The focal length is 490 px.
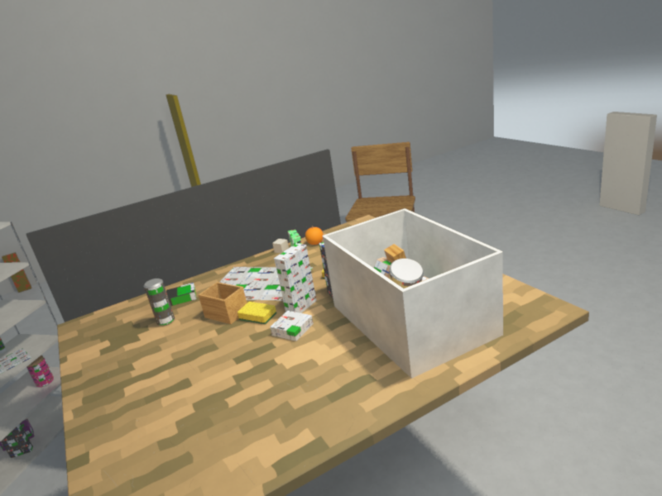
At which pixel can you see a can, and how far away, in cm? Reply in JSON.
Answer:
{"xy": [405, 273], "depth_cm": 121.7}

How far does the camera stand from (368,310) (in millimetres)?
1178

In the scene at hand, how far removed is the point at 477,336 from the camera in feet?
3.701

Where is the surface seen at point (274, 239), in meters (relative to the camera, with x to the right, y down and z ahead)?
(-0.246, -0.038, 2.142)

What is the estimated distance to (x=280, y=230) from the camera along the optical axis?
214.2 cm

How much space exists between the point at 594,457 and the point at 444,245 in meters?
1.283

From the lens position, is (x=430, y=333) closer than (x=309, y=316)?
Yes

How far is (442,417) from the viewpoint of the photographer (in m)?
2.216

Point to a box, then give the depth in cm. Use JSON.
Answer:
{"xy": [291, 325], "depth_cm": 128.9}

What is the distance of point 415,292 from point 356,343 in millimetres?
287

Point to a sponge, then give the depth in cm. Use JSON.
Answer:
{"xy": [256, 312], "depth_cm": 137.3}

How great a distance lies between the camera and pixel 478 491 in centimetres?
185.9

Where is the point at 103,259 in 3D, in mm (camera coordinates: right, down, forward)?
(-839, 44, 1822)

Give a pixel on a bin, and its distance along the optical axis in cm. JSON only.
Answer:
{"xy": [223, 307], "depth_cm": 137.7}

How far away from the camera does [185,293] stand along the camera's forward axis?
5.087 feet

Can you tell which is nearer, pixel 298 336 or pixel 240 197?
pixel 298 336

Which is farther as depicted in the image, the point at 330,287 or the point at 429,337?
the point at 330,287

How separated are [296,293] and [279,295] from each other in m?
0.157

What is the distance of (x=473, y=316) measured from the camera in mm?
1100

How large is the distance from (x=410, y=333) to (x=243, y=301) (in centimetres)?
57.6

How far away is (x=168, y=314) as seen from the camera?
1.431 meters
